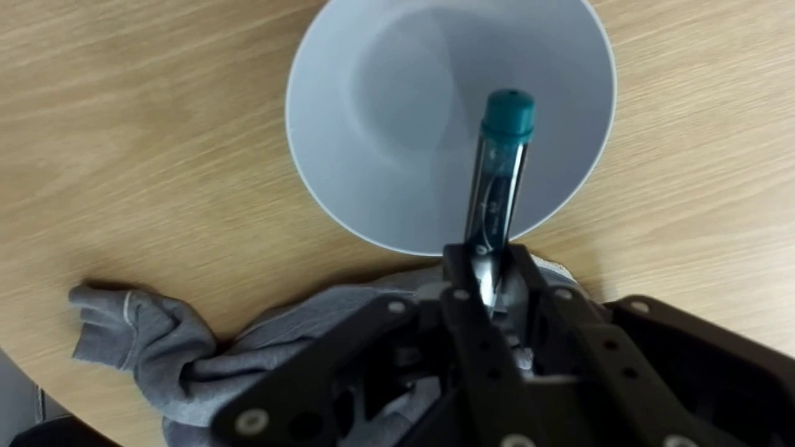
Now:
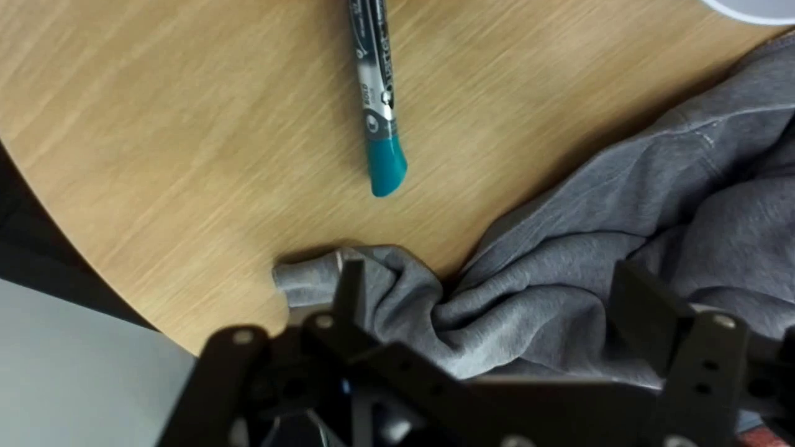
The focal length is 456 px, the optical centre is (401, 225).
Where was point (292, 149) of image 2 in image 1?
[115, 209]
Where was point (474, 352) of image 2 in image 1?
[202, 404]
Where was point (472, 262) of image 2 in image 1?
[242, 335]
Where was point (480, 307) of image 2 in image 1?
[229, 372]
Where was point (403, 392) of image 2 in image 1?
on the gripper
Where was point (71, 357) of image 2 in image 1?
out of view
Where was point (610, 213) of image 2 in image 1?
hidden
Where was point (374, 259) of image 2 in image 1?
[159, 307]
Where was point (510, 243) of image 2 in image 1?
[270, 330]
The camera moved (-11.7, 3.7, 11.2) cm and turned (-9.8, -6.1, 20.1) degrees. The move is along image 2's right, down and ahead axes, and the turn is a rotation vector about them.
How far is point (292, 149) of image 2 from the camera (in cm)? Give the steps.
In image 1: (115, 209)
Lens distortion: small
Without the rotation = (115, 209) rotated by (9.8, 6.1, -20.1) degrees = (175, 221)
Disparity in x = 175 - 292 = -117 px
Pixels from centre = 175 - 401 = -226 px
Depth = (focal length * move right - pixels from centre * move ahead) / disparity = (456 * (-11.7) - (-226) * 11.2) / (-117) = (-5335.2 - (-2531.2)) / (-117) = -2804 / (-117) = 24.0 cm
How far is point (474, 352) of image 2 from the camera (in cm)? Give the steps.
In image 1: (202, 404)
Lens distortion: small
Without the rotation = (202, 404) rotated by (9.8, 6.1, -20.1) degrees = (319, 359)
Disparity in x = 319 - 474 = -155 px
Pixels from centre = 319 - 401 = -82 px
Depth = (focal length * move right - pixels from centre * move ahead) / disparity = (456 * (-11.7) - (-82) * 11.2) / (-155) = (-5335.2 - (-918.4)) / (-155) = -4416.8 / (-155) = 28.5 cm
